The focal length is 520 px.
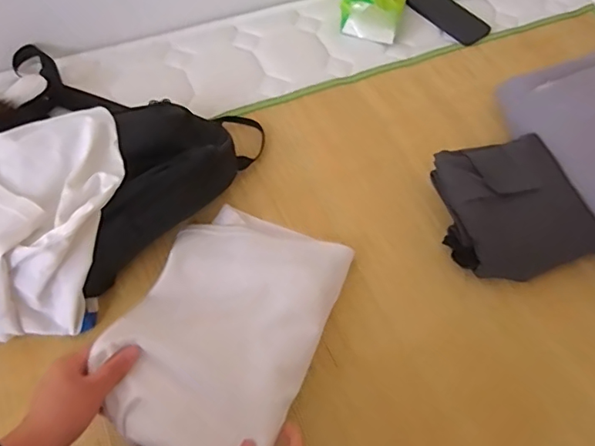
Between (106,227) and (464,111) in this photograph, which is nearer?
(106,227)

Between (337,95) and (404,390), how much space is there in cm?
45.8

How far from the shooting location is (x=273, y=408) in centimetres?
53.3

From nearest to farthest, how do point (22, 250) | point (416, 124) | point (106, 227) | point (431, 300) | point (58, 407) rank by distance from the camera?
point (58, 407)
point (22, 250)
point (106, 227)
point (431, 300)
point (416, 124)

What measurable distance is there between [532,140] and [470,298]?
0.803 ft

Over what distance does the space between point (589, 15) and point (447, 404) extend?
828mm

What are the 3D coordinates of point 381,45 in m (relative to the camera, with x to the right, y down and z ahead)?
(0.150, -0.319, 0.930)

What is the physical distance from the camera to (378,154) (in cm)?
80.6

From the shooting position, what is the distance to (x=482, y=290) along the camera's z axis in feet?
2.310

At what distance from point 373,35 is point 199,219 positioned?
477 mm

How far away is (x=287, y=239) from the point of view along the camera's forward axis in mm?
690

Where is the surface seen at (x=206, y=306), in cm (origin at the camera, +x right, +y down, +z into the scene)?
(-10.4, 9.5, 59.9)

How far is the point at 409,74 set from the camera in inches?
34.66

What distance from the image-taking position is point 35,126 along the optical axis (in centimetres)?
66.4

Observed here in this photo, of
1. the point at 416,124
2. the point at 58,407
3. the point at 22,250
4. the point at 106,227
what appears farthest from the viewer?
the point at 416,124

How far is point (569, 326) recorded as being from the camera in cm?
66.9

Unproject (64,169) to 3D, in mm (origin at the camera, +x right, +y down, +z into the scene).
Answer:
(-276, -63, 613)

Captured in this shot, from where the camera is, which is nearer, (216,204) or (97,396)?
(97,396)

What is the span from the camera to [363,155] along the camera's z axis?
80.3 cm

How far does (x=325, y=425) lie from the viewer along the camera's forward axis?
2.057ft

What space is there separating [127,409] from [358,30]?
725 millimetres

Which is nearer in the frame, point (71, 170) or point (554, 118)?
point (71, 170)

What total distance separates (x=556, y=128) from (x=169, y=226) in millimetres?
560
